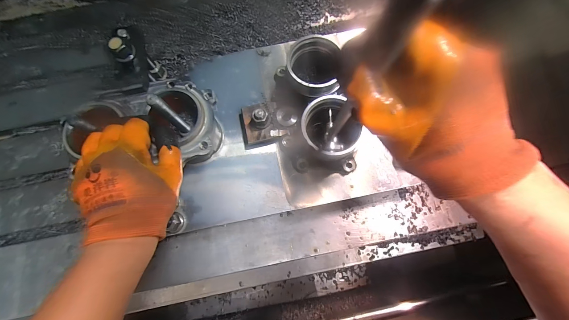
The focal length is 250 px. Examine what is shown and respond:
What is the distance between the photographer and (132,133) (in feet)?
0.85

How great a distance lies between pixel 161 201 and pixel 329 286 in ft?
1.97

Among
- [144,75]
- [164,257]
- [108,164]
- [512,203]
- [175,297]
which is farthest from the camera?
[175,297]

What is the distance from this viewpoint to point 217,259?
0.41 meters

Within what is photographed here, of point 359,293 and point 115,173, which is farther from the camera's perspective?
point 359,293

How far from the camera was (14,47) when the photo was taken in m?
0.46

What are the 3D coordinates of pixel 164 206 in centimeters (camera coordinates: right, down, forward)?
(-12.8, 5.0, 26.7)

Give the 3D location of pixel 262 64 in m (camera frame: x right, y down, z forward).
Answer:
(-0.038, -0.169, 0.445)

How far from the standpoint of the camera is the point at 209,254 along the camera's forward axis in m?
0.42

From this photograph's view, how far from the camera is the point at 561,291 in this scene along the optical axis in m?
0.16

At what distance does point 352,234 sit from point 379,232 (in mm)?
47

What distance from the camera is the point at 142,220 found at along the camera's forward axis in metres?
0.25

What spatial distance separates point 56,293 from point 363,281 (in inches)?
27.54

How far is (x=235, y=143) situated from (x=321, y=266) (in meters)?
0.30

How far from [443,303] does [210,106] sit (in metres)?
0.68

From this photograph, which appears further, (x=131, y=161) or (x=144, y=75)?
(x=144, y=75)

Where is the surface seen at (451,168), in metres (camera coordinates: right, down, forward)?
(0.106, 0.005, 0.160)

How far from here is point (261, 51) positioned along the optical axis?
44.8 centimetres

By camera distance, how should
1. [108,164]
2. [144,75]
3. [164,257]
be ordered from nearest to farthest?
[108,164] → [144,75] → [164,257]

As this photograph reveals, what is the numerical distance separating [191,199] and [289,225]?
0.544 feet

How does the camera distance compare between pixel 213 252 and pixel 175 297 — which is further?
pixel 175 297

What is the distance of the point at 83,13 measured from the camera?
0.53 m

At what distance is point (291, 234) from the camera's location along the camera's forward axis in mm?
422
